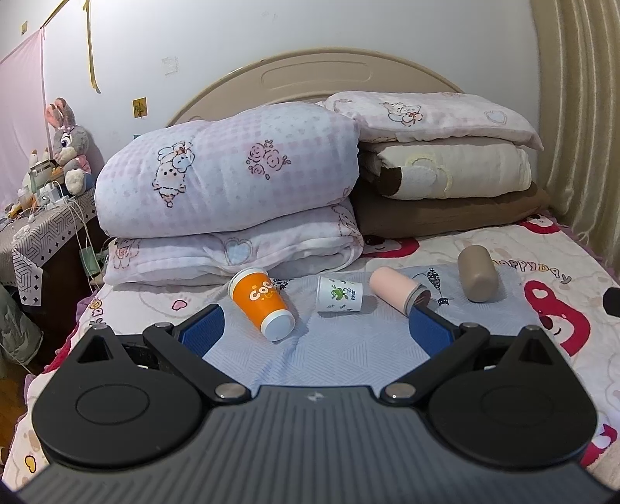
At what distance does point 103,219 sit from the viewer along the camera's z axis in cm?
54.1

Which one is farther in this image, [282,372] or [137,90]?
[137,90]

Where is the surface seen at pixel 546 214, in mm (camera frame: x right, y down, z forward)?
(800, -83, 750)

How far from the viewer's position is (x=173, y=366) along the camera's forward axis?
65 mm

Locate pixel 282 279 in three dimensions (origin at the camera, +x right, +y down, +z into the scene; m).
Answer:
(-0.071, 0.093, 0.657)

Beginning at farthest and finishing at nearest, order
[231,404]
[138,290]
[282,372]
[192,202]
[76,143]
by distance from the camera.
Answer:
[76,143] → [138,290] → [192,202] → [282,372] → [231,404]

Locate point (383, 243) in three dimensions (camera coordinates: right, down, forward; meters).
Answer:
(0.189, 0.013, 0.764)

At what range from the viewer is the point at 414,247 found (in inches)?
28.72

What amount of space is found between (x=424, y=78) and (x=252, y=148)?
79.3cm

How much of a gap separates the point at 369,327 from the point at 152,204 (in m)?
0.497

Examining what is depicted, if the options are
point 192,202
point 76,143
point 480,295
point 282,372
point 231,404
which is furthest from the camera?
point 76,143

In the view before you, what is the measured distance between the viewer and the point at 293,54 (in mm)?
895

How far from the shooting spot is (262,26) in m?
0.881

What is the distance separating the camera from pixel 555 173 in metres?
0.942

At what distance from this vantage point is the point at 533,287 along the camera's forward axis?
519mm

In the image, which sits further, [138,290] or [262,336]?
[138,290]

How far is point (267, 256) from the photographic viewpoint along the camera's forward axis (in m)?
0.621

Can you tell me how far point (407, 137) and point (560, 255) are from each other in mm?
548

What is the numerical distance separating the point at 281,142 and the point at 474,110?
0.549 metres

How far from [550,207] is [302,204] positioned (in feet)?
4.066

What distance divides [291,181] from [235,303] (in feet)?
0.845

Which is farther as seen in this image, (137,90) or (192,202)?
(137,90)

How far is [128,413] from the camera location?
0.042 metres
